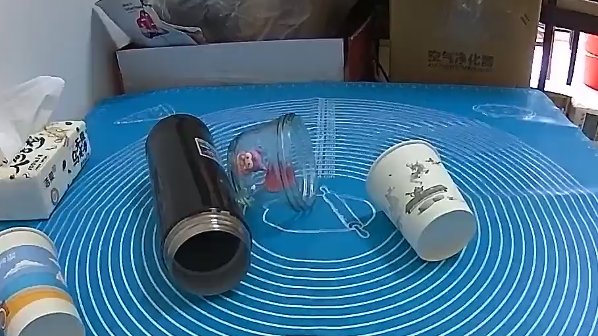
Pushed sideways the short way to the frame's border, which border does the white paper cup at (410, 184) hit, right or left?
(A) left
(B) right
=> (B) right
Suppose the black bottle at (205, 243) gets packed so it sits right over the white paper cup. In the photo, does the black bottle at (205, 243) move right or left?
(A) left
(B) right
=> (B) right
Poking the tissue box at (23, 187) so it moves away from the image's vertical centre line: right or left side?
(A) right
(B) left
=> (A) right
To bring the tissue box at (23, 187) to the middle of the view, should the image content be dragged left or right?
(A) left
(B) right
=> (B) right
